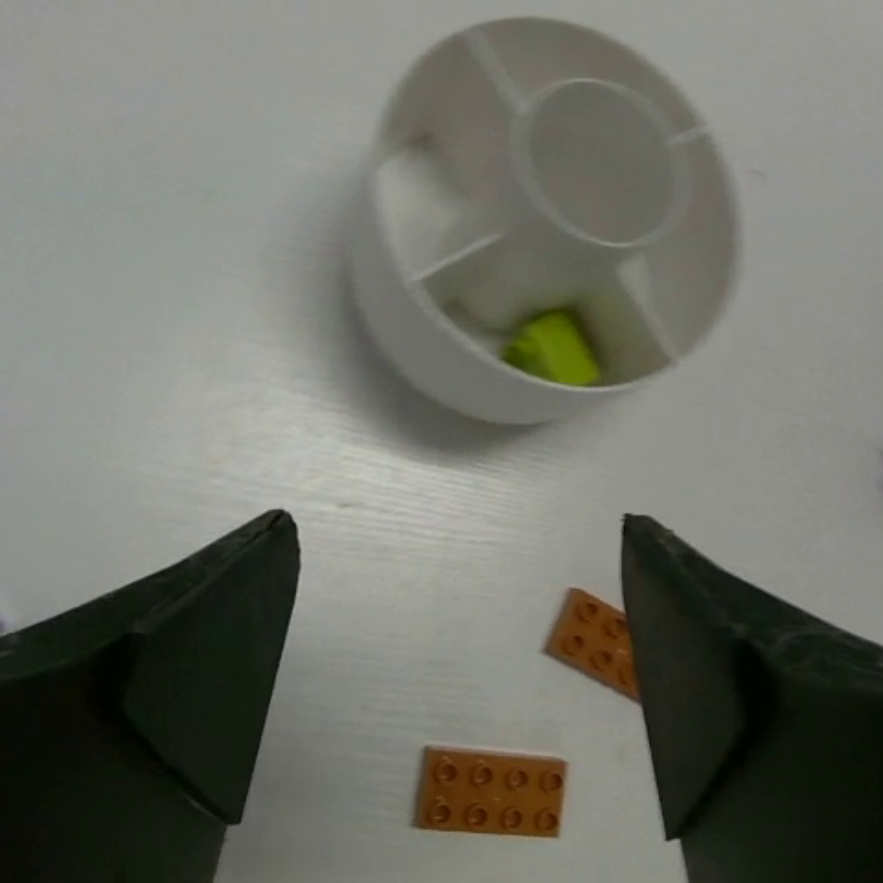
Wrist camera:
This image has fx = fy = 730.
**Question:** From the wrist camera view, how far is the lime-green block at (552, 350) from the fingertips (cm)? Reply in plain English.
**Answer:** Straight-line range from the fingertips to the lime-green block at (552, 350): 15.7 cm.

